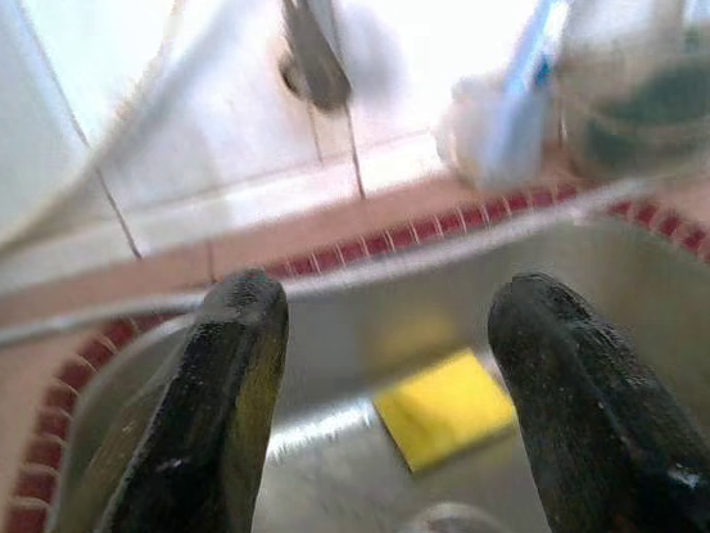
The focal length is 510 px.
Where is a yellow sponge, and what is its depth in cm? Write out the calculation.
Position in the image: (452, 403)
Edge pixels: (393, 437), (495, 383)
Size in pixels = √((495 - 393)² + (437 - 383)²) = 115 px
Actual size ≈ 9.2 cm
Distance = focal length × actual size / size in pixels = 510 × 9.2 / 115 = 40.8 cm
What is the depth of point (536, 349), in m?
0.08
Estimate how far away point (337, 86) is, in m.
0.32
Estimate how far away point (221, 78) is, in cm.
36.1
